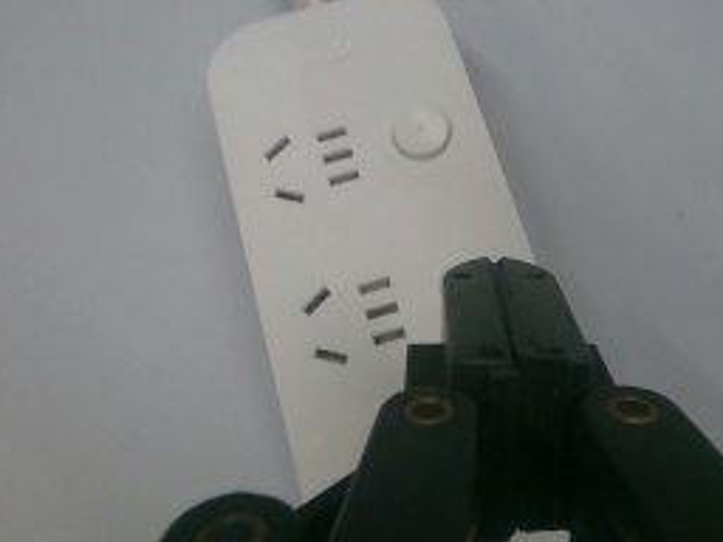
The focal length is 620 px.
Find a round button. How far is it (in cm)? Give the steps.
Position in the image: (419, 131)
Endpoints: (393, 131), (450, 131)
Size in pixels = 450 - 393 = 57 px
Real size ~ 1.4 cm
Depth = focal length * real size / size in pixels = 620 * 1.4 / 57 = 15.2 cm
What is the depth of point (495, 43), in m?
0.198
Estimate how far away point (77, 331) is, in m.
0.176
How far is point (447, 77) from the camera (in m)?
0.159
